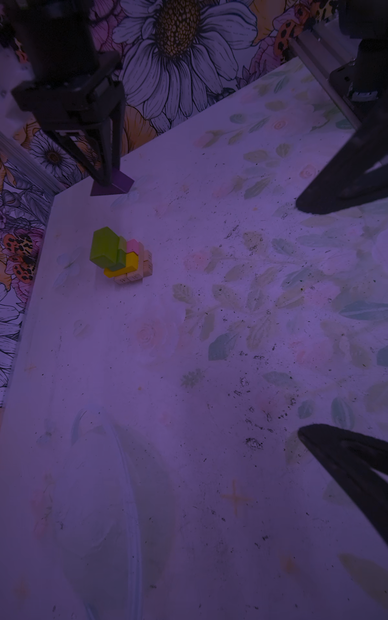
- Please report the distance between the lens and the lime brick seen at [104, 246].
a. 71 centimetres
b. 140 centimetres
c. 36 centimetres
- c
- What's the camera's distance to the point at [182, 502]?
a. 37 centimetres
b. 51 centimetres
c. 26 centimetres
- c
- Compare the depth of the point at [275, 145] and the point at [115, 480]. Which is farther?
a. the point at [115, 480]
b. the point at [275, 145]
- b
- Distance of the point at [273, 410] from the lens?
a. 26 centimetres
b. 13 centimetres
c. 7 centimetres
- a
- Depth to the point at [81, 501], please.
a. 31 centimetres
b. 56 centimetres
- a
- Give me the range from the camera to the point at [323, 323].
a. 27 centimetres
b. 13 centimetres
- a
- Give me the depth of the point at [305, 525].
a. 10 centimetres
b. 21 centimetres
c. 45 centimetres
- b
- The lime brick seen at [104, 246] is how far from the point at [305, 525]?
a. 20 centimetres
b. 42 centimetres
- b
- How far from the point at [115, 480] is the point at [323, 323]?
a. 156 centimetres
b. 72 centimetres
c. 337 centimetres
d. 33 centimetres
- d
